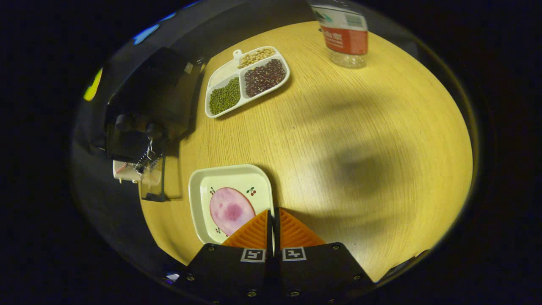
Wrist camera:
The table at (381, 127): less than 0.07 m from camera? no
Need the camera-distance difference: the spot at (217, 126) minus the spot at (308, 72). (in meters) 0.053
Does the spot at (271, 56) lie beyond 0.09 m of the camera? yes
Taking depth into account, what's the distance between the spot at (181, 105) and the table at (381, 127)? (in meters) 0.316
Kindly provide the distance between the spot at (302, 195) and the spot at (214, 162). (in meters) 0.139
farther from camera: the spot at (214, 162) or the spot at (302, 195)? spot at (214, 162)
